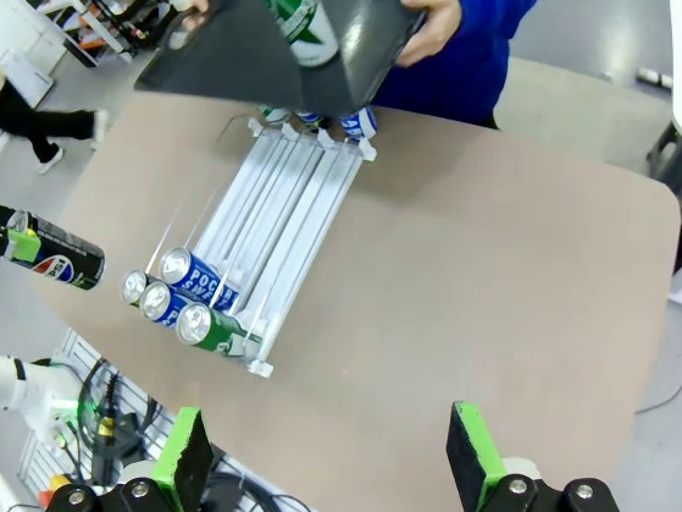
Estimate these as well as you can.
### Could you estimate how far the surface at column 434, row 28 is from the camera?
Options: 299 mm | 447 mm | 669 mm | 1001 mm
447 mm

### Could you estimate how far the surface at column 38, row 80 is from the camera?
Options: 2979 mm | 5307 mm
2979 mm

### Could you estimate how far the surface at column 405, row 306 is from the camera?
Options: 263 mm | 390 mm | 178 mm | 578 mm
578 mm

### Could you estimate how far the surface at column 526, row 405 is from the camera?
Options: 481 mm | 171 mm | 287 mm | 806 mm
481 mm

### Could you estimate how far the surface at column 332, row 430 is from the camera?
Options: 340 mm | 879 mm | 547 mm | 211 mm
547 mm

### Could you estimate how far the surface at column 123, row 4 is from the camera?
Options: 4293 mm | 2513 mm
2513 mm

